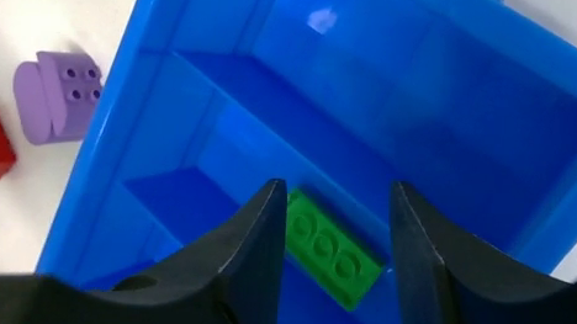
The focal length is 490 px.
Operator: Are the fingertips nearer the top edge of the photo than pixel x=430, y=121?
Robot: No.
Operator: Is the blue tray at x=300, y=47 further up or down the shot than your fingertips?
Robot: Up.
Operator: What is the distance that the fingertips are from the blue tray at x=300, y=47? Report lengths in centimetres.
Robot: 14.0 centimetres.
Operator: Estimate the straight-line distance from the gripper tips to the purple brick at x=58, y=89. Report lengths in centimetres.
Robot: 27.6 centimetres.
